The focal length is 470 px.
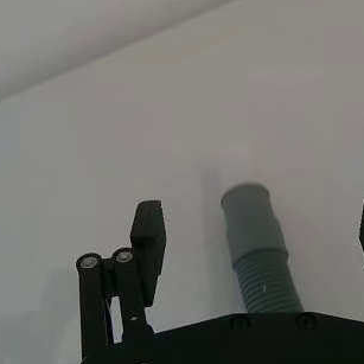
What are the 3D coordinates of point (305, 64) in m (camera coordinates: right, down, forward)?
(0.080, -0.076, 0.294)

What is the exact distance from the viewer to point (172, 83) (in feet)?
0.935

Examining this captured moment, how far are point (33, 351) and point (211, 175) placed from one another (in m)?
0.110

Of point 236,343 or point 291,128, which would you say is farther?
point 291,128

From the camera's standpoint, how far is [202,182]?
0.774 ft

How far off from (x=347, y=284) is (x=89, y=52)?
0.235 metres

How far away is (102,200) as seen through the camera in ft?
0.760

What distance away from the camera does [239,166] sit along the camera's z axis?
0.792ft

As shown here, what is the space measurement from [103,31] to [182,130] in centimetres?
11.9

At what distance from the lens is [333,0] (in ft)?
1.119

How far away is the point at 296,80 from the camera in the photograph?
0.930 ft

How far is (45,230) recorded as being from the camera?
223 mm

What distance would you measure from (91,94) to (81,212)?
0.278 ft

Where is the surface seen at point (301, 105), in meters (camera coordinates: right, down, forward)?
(0.071, -0.046, 0.269)

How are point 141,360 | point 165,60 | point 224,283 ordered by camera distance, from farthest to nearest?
point 165,60, point 224,283, point 141,360

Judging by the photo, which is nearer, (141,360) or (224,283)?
(141,360)

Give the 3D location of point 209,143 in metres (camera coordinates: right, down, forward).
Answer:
(0.015, -0.021, 0.252)

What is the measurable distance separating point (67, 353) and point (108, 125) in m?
0.121

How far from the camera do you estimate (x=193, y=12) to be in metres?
0.360

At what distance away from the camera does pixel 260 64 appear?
0.964ft

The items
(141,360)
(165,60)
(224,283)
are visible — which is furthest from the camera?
(165,60)

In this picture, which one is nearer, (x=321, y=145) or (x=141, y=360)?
(x=141, y=360)

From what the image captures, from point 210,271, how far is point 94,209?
63 mm
